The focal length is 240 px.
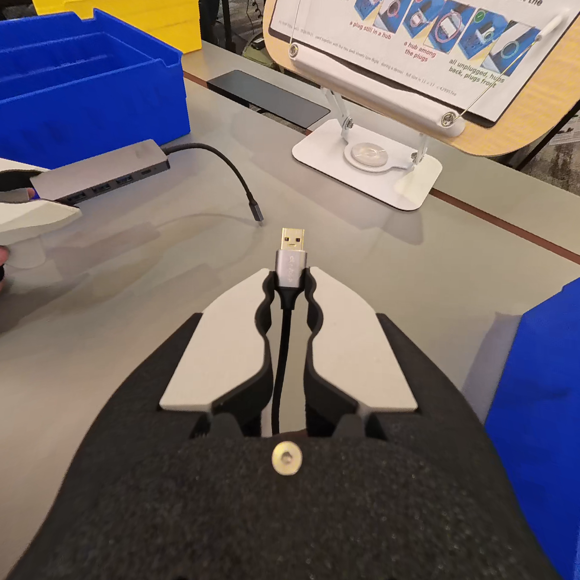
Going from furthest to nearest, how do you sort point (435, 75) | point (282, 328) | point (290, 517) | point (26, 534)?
point (435, 75) → point (26, 534) → point (282, 328) → point (290, 517)

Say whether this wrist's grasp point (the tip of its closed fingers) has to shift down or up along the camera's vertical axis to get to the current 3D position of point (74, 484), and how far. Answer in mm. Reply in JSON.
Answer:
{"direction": "down", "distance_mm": 49}

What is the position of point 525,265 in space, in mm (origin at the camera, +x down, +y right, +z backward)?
(-33, 313, -323)

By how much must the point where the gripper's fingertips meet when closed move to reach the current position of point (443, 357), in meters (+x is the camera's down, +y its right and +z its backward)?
(0.079, 0.158, -0.107)

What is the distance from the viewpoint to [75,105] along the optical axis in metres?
0.276

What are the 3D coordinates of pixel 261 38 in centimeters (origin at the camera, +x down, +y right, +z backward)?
(-225.9, -25.4, -218.9)

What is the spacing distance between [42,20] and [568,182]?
2765 mm

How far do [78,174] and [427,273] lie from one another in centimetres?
36.9

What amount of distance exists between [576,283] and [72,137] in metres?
0.560

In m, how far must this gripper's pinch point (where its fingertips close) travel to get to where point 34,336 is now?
0.257

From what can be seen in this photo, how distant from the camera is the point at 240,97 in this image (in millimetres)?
488

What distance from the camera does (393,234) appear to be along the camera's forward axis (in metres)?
0.333

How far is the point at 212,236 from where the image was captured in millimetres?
305

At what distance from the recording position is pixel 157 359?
7.5 centimetres

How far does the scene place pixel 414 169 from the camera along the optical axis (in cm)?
40.6

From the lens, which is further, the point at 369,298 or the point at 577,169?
the point at 577,169

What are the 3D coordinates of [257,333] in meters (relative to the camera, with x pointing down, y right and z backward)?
(0.015, -0.011, -0.085)

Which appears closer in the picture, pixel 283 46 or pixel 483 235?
pixel 283 46

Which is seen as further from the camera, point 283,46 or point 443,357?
point 283,46

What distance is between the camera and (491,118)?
22.6cm

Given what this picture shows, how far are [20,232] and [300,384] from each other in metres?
0.246

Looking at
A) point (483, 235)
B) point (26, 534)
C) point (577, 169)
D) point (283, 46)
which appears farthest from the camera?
point (577, 169)

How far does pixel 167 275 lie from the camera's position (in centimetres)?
27.2

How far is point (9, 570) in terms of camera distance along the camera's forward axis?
6.08 inches

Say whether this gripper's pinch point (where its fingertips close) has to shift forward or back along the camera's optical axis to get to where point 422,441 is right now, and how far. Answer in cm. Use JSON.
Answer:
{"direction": "back", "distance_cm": 8.8}

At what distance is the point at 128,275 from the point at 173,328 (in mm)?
86

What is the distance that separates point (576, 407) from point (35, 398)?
38.3cm
